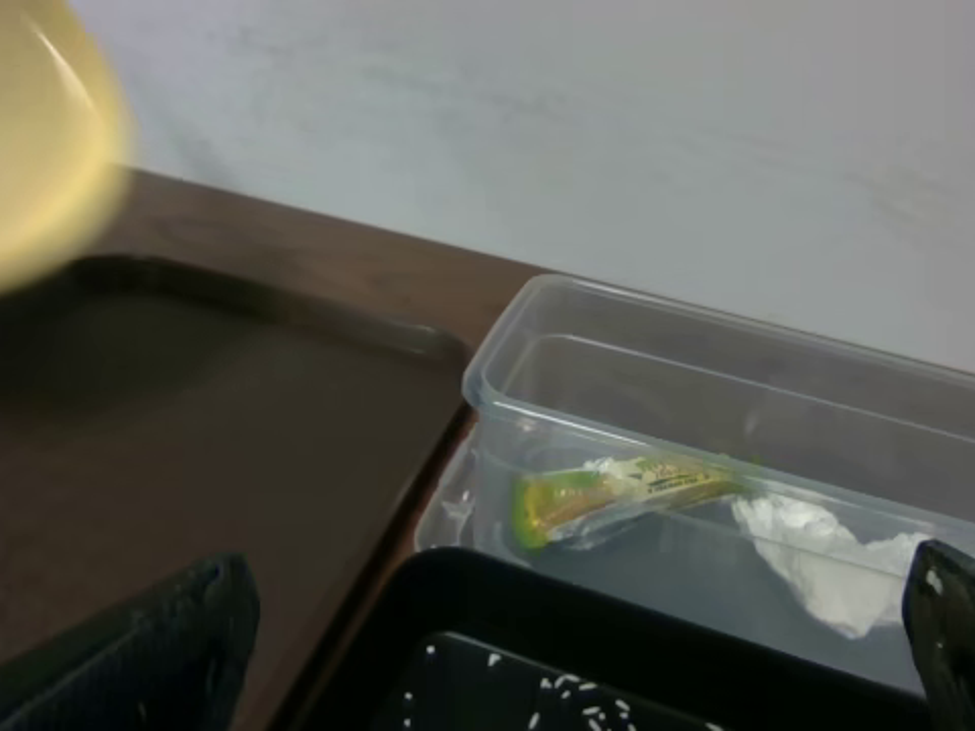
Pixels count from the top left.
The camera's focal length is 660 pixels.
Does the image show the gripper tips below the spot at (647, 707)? No.
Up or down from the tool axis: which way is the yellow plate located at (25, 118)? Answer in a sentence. Move the gripper up.
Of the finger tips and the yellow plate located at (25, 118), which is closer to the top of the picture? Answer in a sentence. The yellow plate located at (25, 118) is nearer the top of the picture than the finger tips.
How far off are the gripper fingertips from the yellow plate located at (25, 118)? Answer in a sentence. The yellow plate is 0.396 m away.
